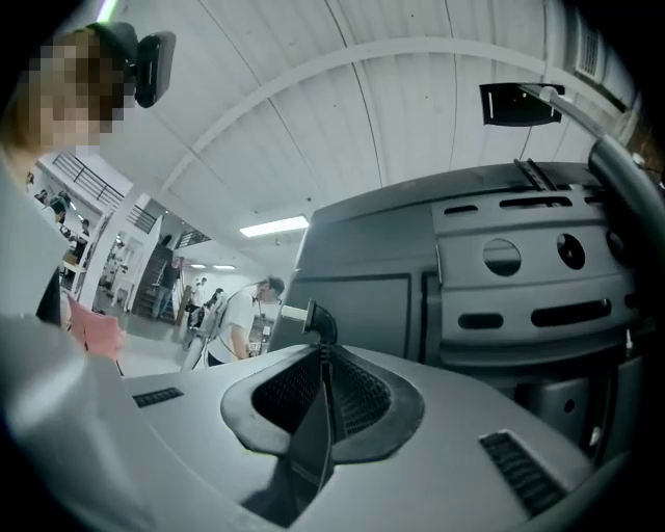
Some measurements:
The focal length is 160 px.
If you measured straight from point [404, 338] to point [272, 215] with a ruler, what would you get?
Approx. 257.6 centimeters
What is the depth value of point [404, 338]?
Approx. 16.4 centimeters
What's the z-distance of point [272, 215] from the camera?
Approx. 236.0 centimeters
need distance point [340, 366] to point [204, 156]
Approx. 244.9 centimeters
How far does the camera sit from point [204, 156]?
Approx. 136.8 centimeters
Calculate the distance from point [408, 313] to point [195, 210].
Approx. 365.8 centimeters
